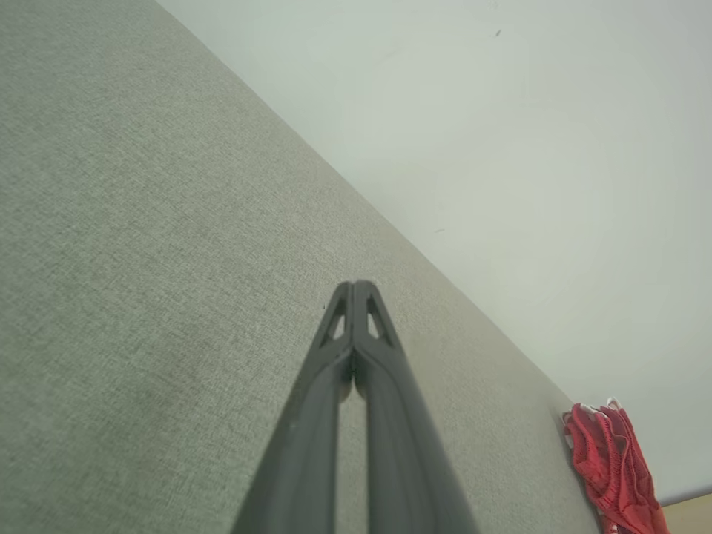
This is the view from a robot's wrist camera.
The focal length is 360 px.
(1) How far away does the spot at column 102, row 411 sit from the point where this was shot? Measure in inches.
Solution: The spot at column 102, row 411 lies at roughly 5.1 inches from the camera.
(2) How far away does the spot at column 423, row 312 sit from the point where this was shot? Measure in inches.
Solution: The spot at column 423, row 312 lies at roughly 14.3 inches from the camera.
(3) How far away does the spot at column 23, row 75 sit from the point where this was shot? Measure in inches.
Solution: The spot at column 23, row 75 lies at roughly 7.2 inches from the camera.
(4) How far away does the spot at column 437, row 162 sit from the point where this was shot? Measure in inches.
Solution: The spot at column 437, row 162 lies at roughly 23.3 inches from the camera.
(5) How far away does the spot at column 518, row 184 sit from the point where this was shot? Measure in inches.
Solution: The spot at column 518, row 184 lies at roughly 23.7 inches from the camera.
(6) How far away does the spot at column 567, row 309 sit from the point where this was shot? Measure in inches.
Solution: The spot at column 567, row 309 lies at roughly 28.8 inches from the camera.
